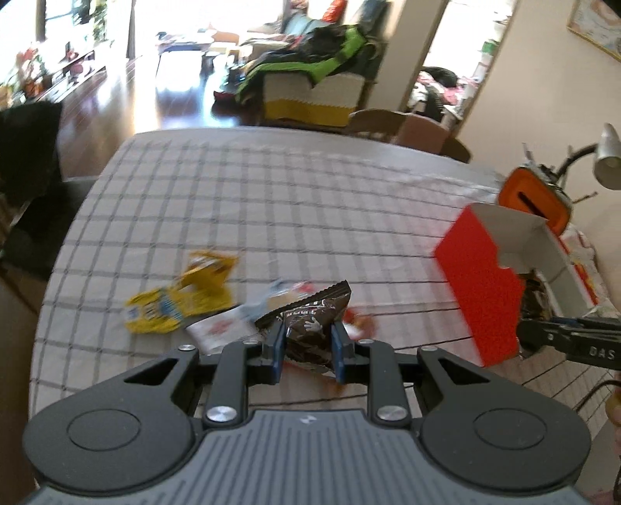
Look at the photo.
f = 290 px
### Where along the depth axis is the surface at (519, 63), counting from the camera?
30.4 in.

### depth from camera for the surface at (209, 253)
12.8 in.

### Depth reading at the surface at (488, 146)?
41.7 in.

### Say whether the surface at (289, 117) is located less than 40 in from the camera that shot this. Write 1 for yes and 0 for no.
0

### Tell me how far into the scene the surface at (96, 278) sits, measured from the camera.
11.1 in.

### between the surface at (184, 320) and the surface at (453, 189) which is further from camera
The surface at (453, 189).

### Estimate the real-world distance between the surface at (184, 320) and the surface at (209, 253).
3.4 in.

